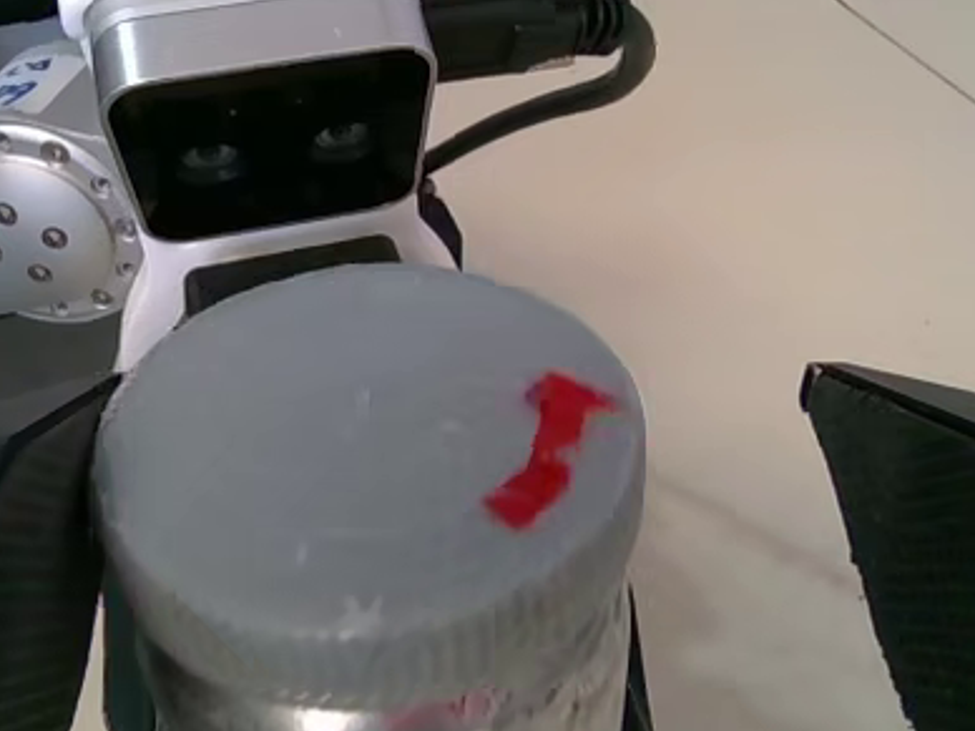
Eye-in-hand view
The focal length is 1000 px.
- Quick check: width of the grey ribbed lid?
Options: 4.2 centimeters | 2.7 centimeters
- 4.2 centimeters
